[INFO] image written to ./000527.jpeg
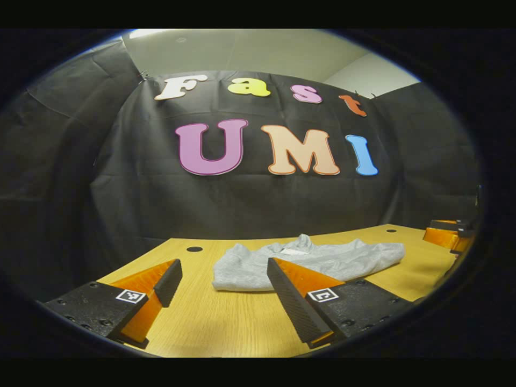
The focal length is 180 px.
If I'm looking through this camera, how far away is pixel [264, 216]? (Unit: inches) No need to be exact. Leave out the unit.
28
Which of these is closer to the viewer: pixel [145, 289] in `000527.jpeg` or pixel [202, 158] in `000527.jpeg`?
pixel [145, 289] in `000527.jpeg`
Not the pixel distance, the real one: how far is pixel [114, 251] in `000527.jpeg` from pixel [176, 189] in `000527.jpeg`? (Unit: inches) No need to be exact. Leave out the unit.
18
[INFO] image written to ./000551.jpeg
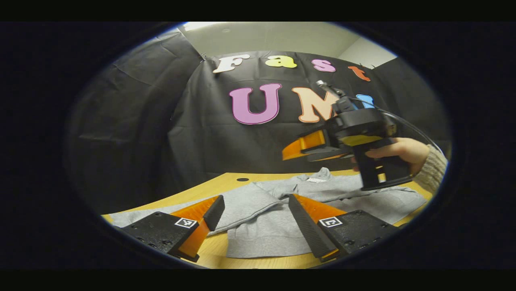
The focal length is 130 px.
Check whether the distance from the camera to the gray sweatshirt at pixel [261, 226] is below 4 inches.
No
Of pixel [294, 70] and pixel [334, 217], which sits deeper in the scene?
pixel [294, 70]
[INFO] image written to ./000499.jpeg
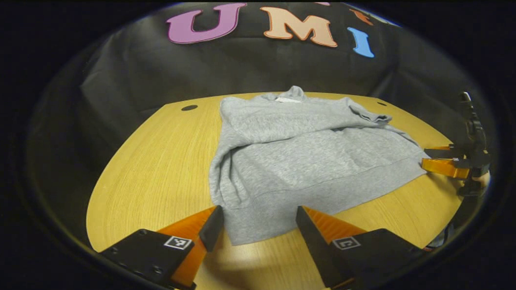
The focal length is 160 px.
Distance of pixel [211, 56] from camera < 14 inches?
No
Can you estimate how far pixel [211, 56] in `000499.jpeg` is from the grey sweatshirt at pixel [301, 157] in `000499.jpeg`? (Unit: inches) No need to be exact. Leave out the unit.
24
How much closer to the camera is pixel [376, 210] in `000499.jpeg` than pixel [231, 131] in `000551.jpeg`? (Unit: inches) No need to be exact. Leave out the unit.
25
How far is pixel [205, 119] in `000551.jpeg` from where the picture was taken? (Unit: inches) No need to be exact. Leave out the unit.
29
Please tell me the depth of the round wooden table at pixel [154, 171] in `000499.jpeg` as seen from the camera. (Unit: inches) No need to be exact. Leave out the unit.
8
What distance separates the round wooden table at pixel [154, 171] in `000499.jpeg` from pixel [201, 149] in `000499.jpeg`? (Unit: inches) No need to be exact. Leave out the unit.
3
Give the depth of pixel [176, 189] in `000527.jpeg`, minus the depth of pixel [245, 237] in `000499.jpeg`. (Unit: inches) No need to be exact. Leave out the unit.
21
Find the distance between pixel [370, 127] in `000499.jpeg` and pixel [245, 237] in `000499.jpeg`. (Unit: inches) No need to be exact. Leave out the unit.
13
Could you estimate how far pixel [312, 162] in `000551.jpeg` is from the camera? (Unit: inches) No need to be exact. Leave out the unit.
26
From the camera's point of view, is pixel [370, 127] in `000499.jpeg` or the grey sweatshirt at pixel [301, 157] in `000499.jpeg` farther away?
pixel [370, 127] in `000499.jpeg`
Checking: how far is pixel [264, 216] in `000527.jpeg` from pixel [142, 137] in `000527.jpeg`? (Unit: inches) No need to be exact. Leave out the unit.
27
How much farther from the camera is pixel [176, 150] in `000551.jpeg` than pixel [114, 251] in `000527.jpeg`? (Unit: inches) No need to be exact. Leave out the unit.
7
